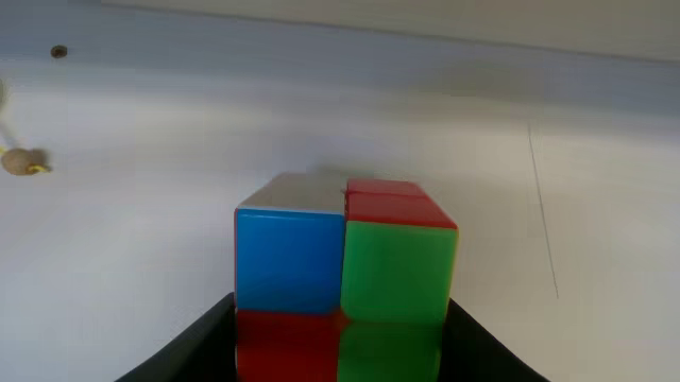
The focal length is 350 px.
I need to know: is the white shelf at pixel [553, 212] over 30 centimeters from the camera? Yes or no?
no

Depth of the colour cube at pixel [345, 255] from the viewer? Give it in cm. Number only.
7.3

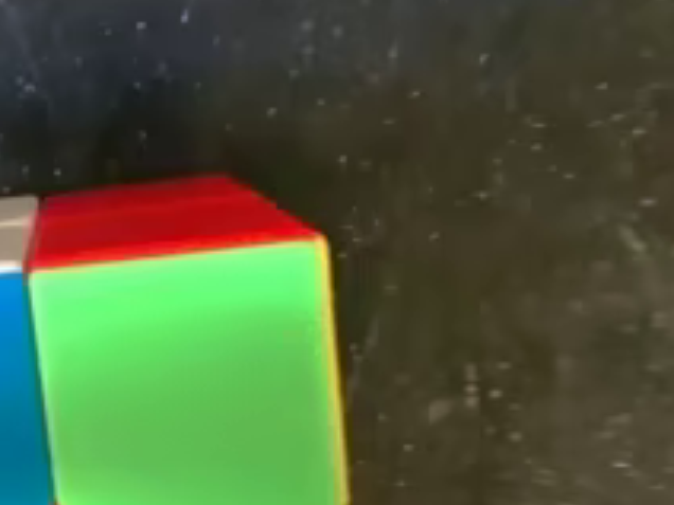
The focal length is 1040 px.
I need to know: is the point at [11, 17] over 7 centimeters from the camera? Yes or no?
yes

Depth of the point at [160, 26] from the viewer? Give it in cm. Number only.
12.7

